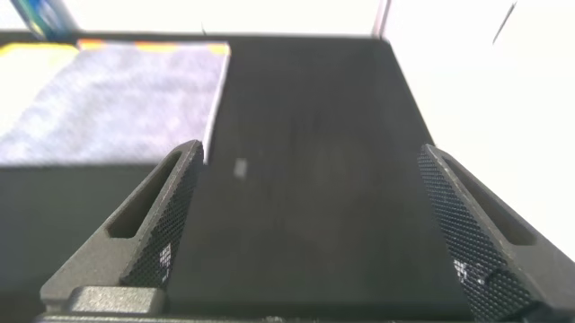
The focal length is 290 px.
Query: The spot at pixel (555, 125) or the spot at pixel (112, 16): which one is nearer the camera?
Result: the spot at pixel (555, 125)
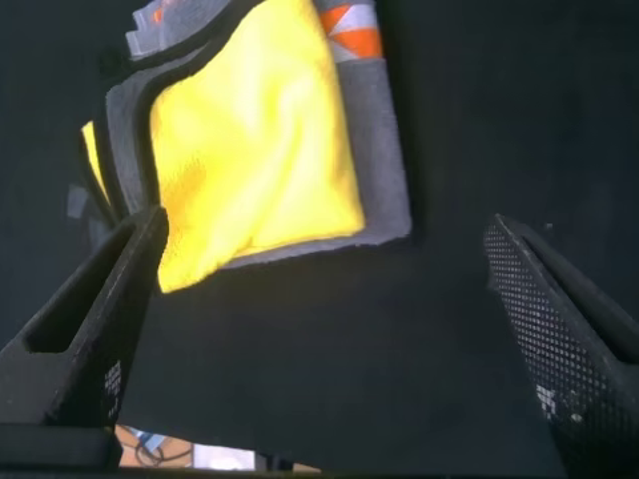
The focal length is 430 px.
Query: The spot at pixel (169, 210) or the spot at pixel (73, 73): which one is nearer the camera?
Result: the spot at pixel (169, 210)
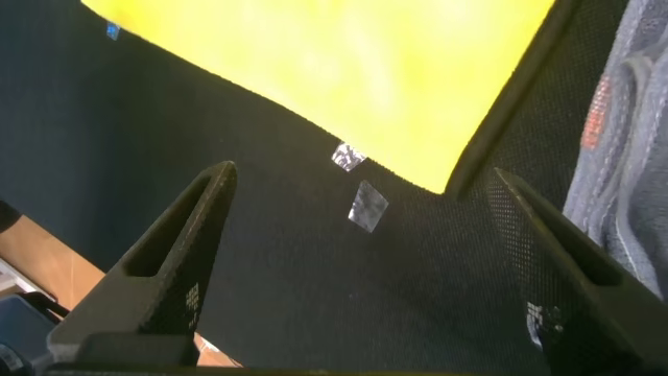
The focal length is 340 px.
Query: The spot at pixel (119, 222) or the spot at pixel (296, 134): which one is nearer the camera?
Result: the spot at pixel (296, 134)
